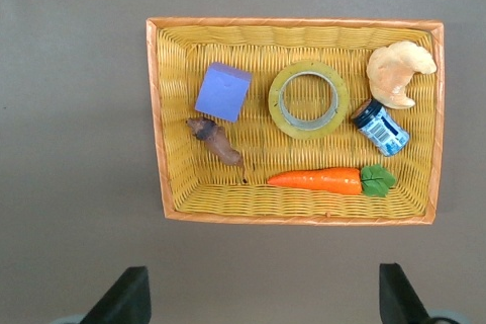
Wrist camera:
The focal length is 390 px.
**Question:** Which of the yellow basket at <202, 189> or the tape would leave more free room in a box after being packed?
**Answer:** The tape

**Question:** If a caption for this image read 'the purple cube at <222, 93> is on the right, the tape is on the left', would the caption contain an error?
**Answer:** Yes

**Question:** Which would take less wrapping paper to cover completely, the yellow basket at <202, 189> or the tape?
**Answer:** The tape

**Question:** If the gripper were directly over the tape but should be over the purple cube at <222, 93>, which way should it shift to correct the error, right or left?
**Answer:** Left

